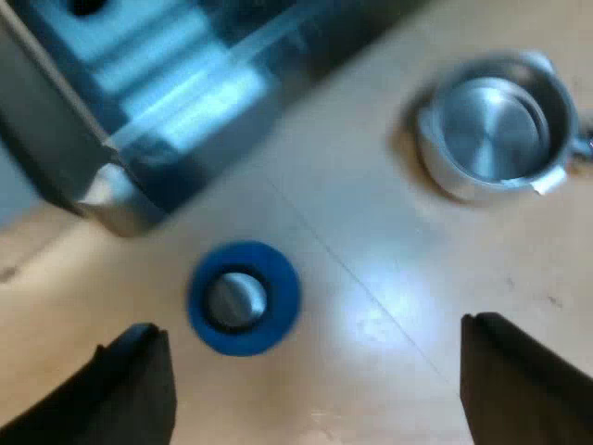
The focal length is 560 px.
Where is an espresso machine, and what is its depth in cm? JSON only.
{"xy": [157, 102], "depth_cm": 21.1}
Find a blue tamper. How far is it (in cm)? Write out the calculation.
Location: (243, 298)
Edge pixels: (244, 242), (244, 355)
Span in pixels = 355 − 242 = 113 px
Actual span ≈ 5.1 cm
Depth = focal length × actual span / span in pixels = 560 × 5.1 / 113 = 25.3 cm
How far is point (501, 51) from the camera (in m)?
0.283
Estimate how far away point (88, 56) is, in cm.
21.2
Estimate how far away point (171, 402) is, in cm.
11.7
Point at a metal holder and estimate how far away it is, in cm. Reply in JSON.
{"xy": [496, 125], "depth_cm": 25.2}
